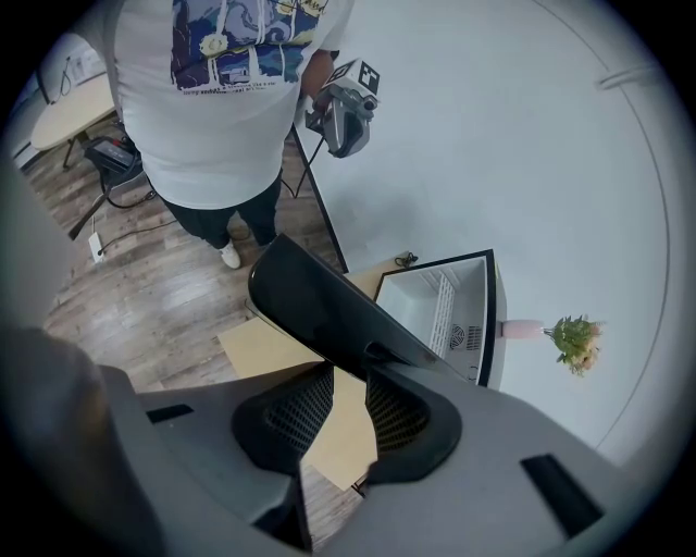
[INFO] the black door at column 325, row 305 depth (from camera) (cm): 9.8
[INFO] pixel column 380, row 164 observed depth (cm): 89.8
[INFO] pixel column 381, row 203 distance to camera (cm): 100.4
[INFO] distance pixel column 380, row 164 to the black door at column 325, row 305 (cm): 110.0
